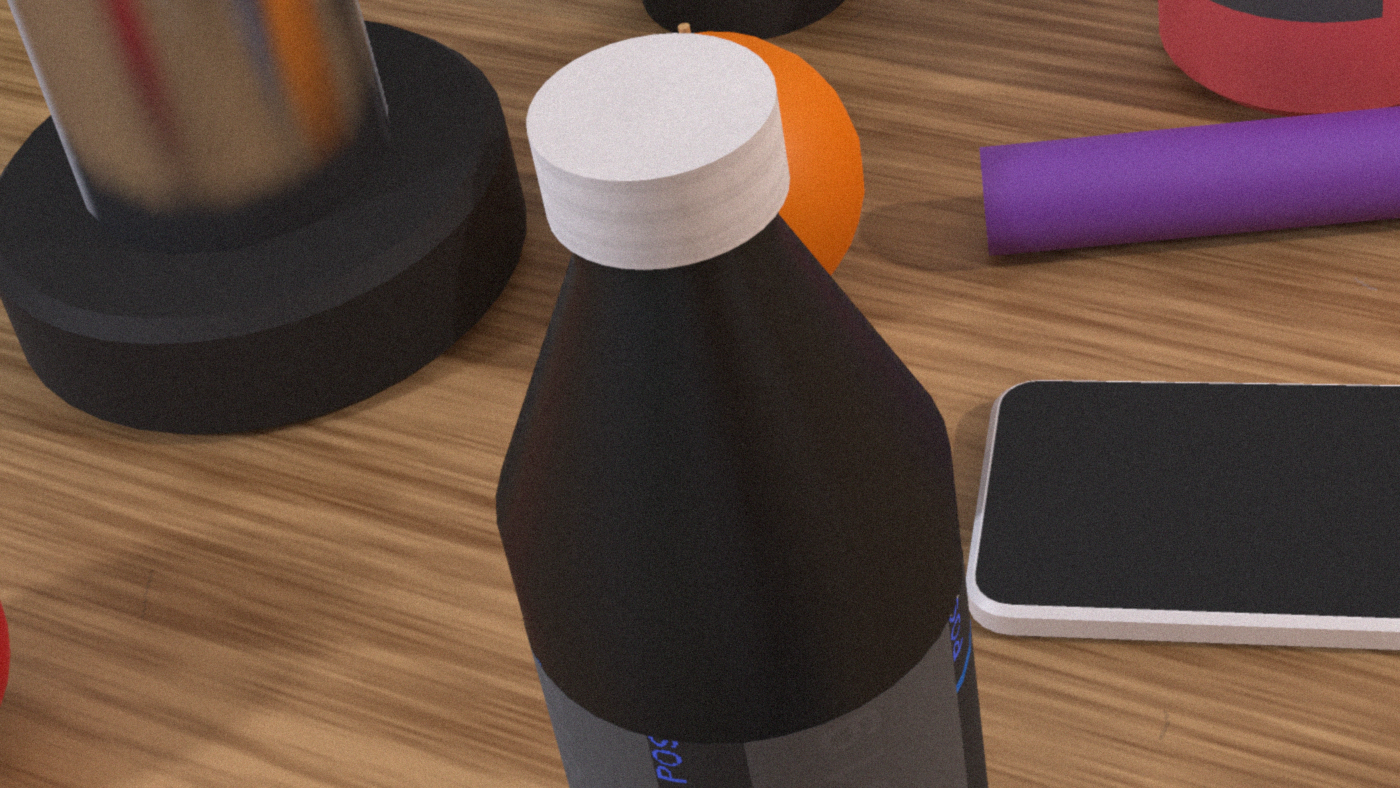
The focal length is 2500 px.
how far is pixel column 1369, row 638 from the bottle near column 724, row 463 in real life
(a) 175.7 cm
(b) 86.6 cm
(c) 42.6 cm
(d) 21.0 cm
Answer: (d)
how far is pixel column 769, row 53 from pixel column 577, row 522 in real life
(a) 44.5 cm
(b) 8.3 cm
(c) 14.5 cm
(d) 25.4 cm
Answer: (d)
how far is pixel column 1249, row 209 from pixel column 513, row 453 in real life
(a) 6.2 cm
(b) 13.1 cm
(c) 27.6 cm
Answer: (c)
